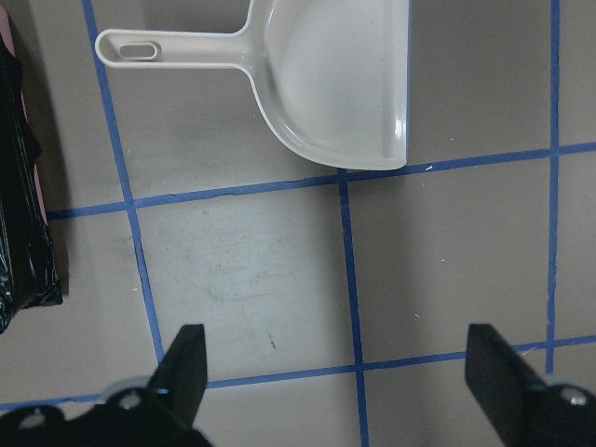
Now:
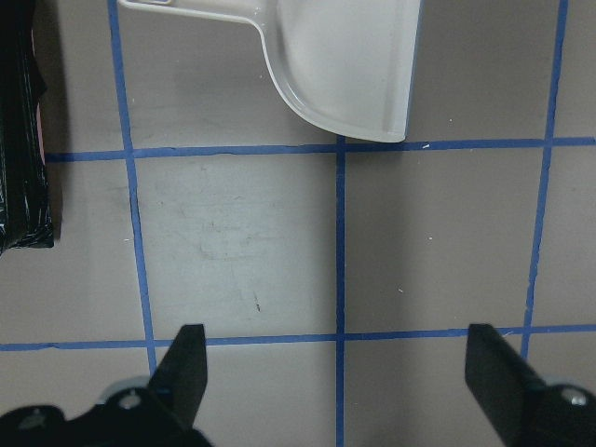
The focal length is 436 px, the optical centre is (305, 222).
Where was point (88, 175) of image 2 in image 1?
[90, 229]
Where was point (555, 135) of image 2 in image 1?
[561, 143]
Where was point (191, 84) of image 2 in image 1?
[185, 129]
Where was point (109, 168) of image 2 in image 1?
[111, 220]
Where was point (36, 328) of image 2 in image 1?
[54, 384]
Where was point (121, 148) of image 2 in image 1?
[121, 200]
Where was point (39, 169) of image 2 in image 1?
[42, 230]
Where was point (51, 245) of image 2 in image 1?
[60, 301]
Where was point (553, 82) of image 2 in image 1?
[553, 91]
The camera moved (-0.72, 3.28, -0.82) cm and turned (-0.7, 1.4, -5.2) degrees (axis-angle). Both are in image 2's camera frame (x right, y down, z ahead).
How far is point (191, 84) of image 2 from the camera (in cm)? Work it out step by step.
Match in image 1: (185, 129)
Lens distortion: small
Corrected for the turn = (185, 129) rotated by (0.7, -1.4, 5.2) degrees = (182, 112)
Disparity in y = 112 - 84 = 28 px
Pixels from centre = 112 - 222 = -110 px
Depth = (focal length × move down - pixels from centre × move ahead) / disparity = (436 × 3.28 - (-110) × (-0.82)) / 28 = (1430.08 - 90.2) / 28 = 1339.88 / 28 = 47.9 cm
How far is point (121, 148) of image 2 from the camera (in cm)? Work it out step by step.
Match in image 1: (121, 200)
Lens distortion: small
Corrected for the turn = (121, 200) rotated by (0.7, -1.4, 5.2) degrees = (111, 177)
Disparity in y = 177 - 148 = 29 px
Pixels from centre = 177 - 222 = -45 px
Depth = (focal length × move down - pixels from centre × move ahead) / disparity = (436 × 3.28 - (-45) × (-0.82)) / 29 = (1430.08 - 36.9) / 29 = 1393.18 / 29 = 48.0 cm
